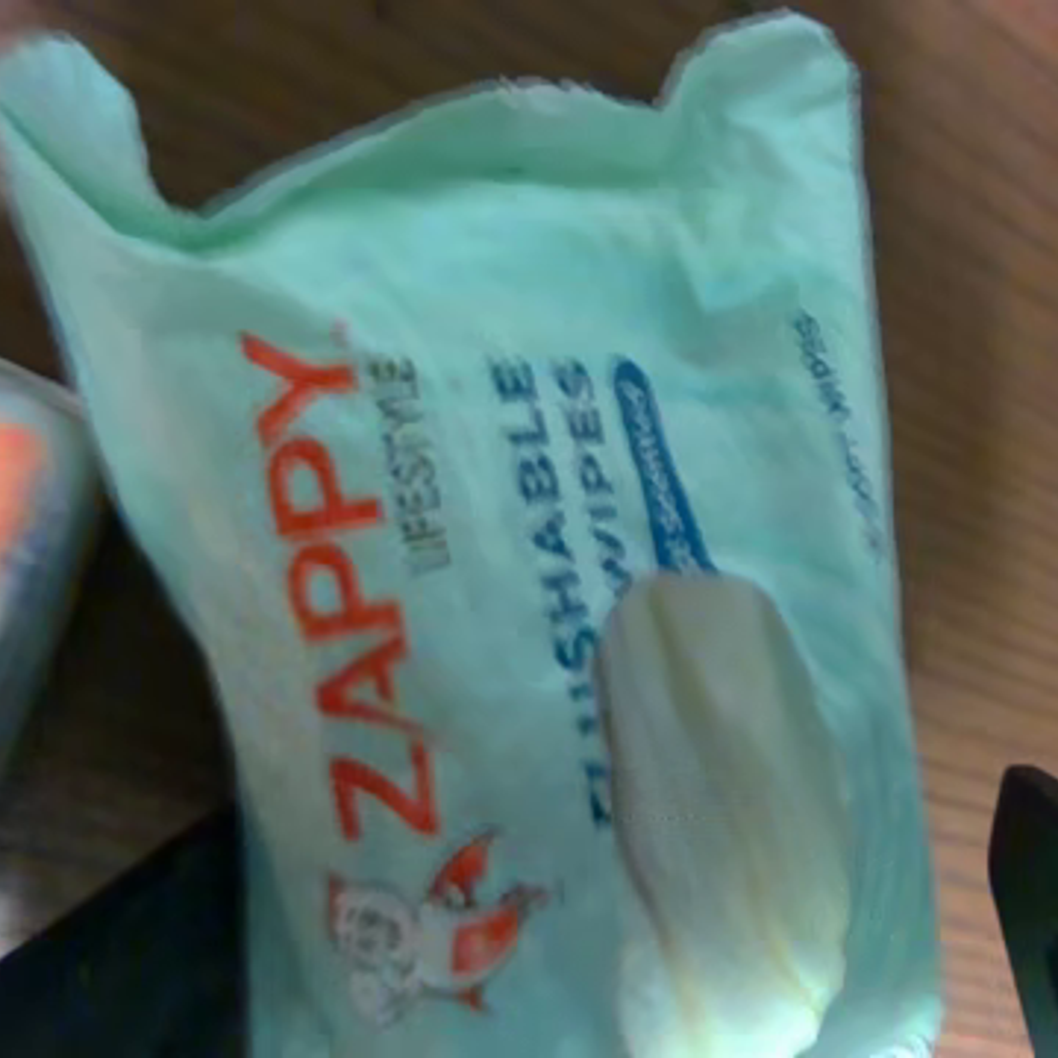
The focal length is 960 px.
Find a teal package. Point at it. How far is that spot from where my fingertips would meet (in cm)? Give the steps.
Where the fingertips would meet: at (600, 874), depth ≈ 9.5 cm
Teal package: at (477, 371), depth ≈ 6.2 cm
Ahead = object depth − fingertip depth = 6.2 − 9.5 = -3.3 cm
Right of the fingertips ≈ -0.8 cm
Down from the fingertips ≈ -4.5 cm
Straight-line distance = √(ahead² + right² + down²) = √((-3.3)² + (-0.8)² + (-4.5)²) = 5.6 cm
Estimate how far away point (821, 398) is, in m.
0.075
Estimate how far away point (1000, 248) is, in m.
0.118
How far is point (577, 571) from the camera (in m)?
0.064
